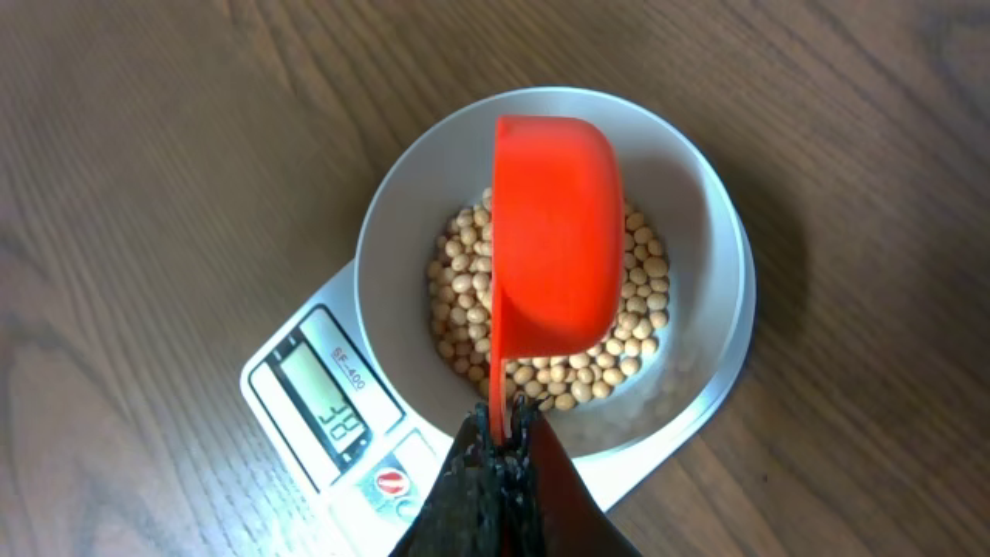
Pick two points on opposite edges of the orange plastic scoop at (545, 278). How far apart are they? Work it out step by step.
Real size ≈ 2.7 cm
Edges: (494, 278), (621, 280)
Apparent size = √((621 − 494)² + (280 − 278)²) = 127 px
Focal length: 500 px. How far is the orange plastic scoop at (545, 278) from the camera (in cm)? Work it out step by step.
Distance = focal length × real size ÷ apparent size = 500 × 2.7 ÷ 127 = 10.6 cm
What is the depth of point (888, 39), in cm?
23.4
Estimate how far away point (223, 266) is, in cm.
27.5
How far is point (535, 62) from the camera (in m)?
0.27
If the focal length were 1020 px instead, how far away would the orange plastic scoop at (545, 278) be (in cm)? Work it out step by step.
Distance = focal length × real size ÷ apparent size = 1020 × 2.7 ÷ 127 = 21.7 cm
